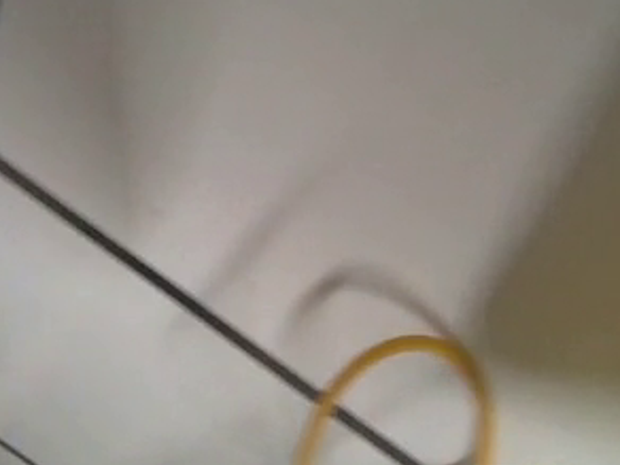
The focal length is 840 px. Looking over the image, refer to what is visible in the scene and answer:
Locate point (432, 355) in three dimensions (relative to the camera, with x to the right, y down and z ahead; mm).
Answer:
(15, 15, 104)

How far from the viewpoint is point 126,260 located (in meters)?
0.12

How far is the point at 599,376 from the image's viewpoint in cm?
9.4

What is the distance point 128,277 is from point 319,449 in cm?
4.0

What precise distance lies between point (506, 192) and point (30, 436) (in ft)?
0.45

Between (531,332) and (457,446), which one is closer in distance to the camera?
(531,332)

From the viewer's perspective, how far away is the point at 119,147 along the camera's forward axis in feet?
0.33

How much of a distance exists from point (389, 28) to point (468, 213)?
22mm

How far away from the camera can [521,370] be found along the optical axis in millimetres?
99

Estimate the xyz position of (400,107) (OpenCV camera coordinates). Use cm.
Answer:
(0.9, -1.2, 8.0)

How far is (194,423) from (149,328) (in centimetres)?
2.4

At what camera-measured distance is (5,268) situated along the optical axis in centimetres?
13.4

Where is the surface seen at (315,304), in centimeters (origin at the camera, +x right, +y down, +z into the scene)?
(0.1, 0.9, 10.6)

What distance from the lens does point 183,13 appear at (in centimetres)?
8.2

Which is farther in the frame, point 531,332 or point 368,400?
point 368,400

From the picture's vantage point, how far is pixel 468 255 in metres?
0.09

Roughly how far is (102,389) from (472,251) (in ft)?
0.28

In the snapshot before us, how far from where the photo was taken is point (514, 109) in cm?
7.5

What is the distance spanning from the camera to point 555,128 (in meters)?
0.07

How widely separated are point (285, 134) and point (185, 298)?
1.52 inches

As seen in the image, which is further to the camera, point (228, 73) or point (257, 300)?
point (257, 300)
